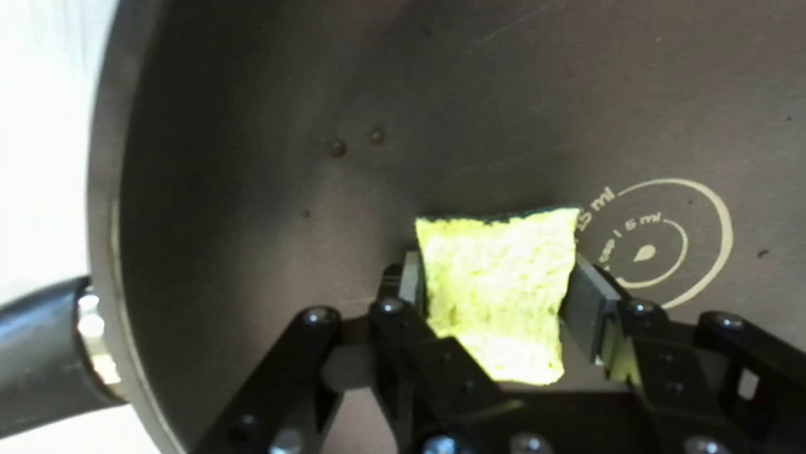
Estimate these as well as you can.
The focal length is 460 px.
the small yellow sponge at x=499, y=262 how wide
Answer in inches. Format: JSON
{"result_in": 1.7}
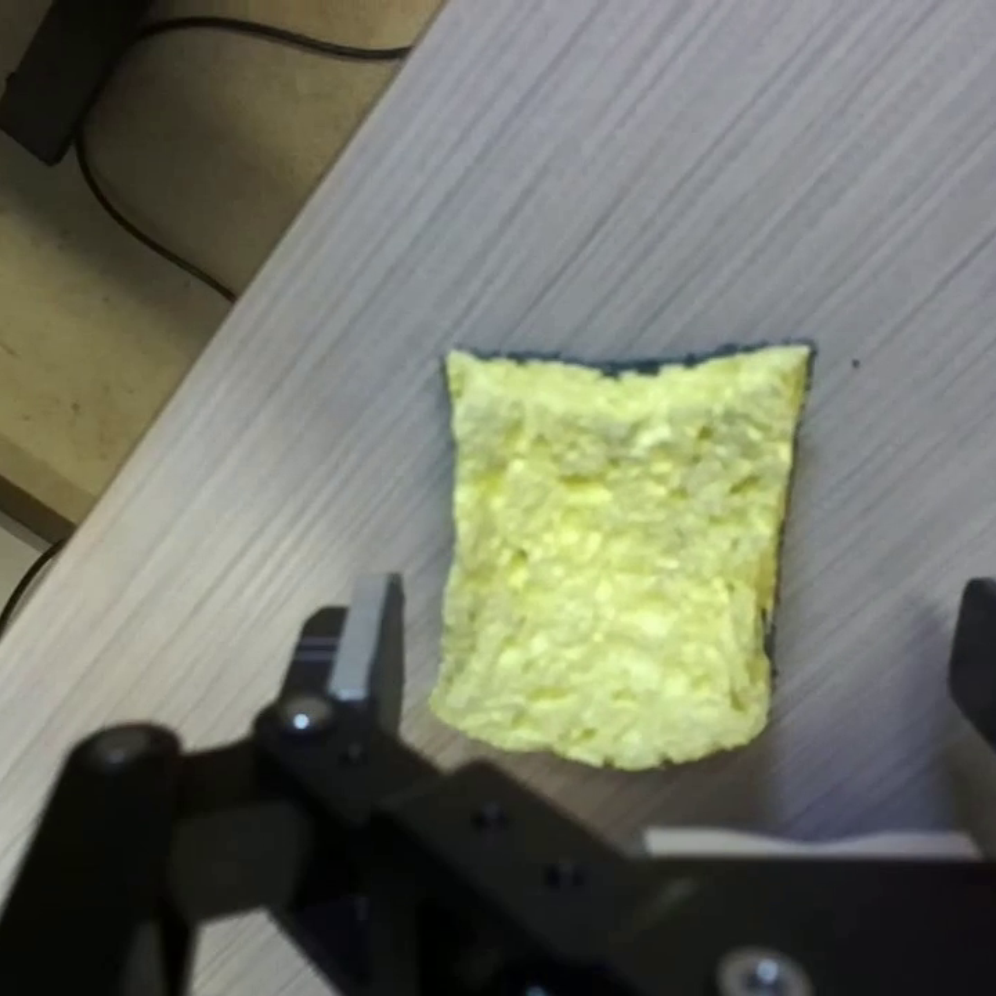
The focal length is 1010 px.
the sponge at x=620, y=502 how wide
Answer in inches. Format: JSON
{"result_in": 1.9}
